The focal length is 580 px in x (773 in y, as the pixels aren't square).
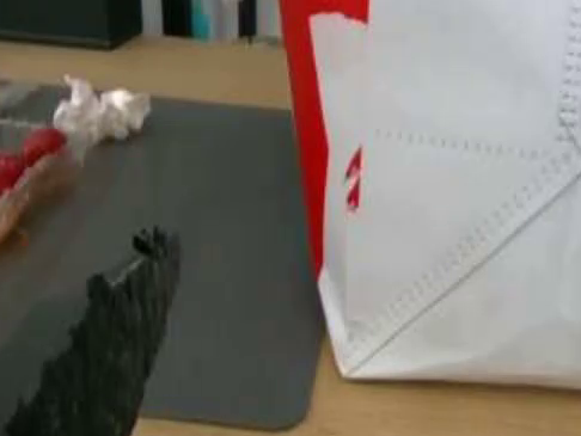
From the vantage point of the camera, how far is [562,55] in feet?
0.759

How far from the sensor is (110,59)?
74.3 cm

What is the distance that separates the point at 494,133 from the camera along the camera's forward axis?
0.802ft

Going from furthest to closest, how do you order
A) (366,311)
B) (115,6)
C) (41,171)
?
(115,6) > (41,171) > (366,311)

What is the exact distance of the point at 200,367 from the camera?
30.4cm

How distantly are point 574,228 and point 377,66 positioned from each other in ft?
0.342

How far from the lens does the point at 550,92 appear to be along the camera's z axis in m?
0.235

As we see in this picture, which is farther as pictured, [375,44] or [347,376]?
[347,376]

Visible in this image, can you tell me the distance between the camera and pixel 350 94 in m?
0.260

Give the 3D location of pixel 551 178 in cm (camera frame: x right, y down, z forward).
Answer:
(11.5, -1.3, 24.4)

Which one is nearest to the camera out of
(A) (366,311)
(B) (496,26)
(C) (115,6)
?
(B) (496,26)

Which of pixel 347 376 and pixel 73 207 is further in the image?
pixel 73 207

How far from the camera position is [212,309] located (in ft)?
1.122

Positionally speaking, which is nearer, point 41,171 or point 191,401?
point 191,401

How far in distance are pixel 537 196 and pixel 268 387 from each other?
146mm

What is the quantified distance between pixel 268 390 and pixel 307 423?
0.027 meters

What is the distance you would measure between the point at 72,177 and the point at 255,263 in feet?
0.550

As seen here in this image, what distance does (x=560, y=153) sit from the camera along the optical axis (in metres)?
0.240

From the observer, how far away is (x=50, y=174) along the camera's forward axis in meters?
0.437

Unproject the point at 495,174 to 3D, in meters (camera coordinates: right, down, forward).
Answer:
(0.091, -0.014, 0.249)

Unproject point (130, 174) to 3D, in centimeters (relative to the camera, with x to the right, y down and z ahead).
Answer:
(-12.3, -2.5, 48.3)

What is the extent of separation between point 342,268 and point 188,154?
27.4 cm

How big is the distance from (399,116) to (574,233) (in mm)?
89
